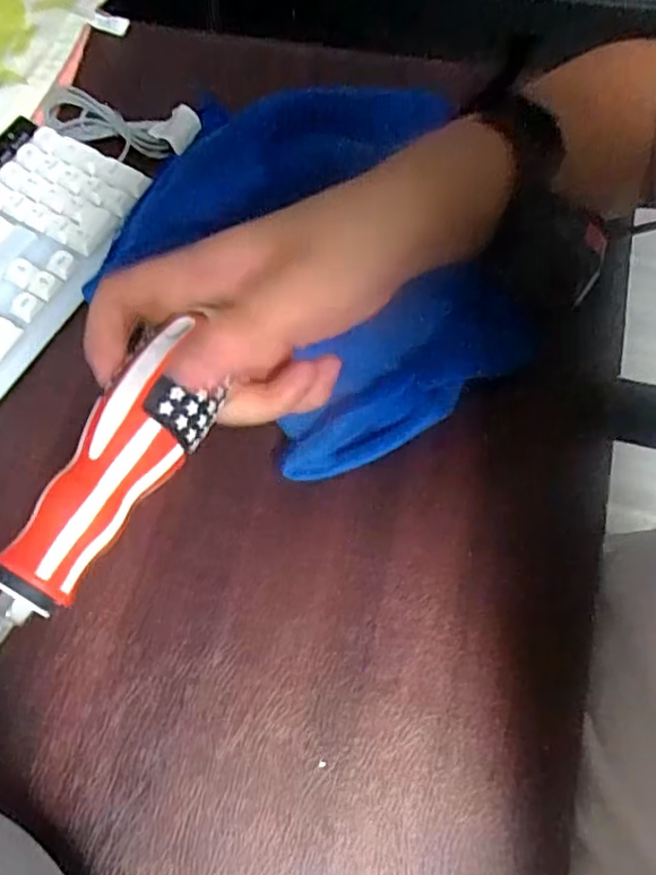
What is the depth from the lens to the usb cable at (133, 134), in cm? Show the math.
Edges: (44, 113), (196, 138)
Real span across the view ≈ 11.2 cm
Apparent span = √((196 - 44)² + (138 - 113)²) = 154 px
Focal length ≈ 650 px
Distance = focal length × real span / apparent span = 650 × 11.2 / 154 = 47.3 cm
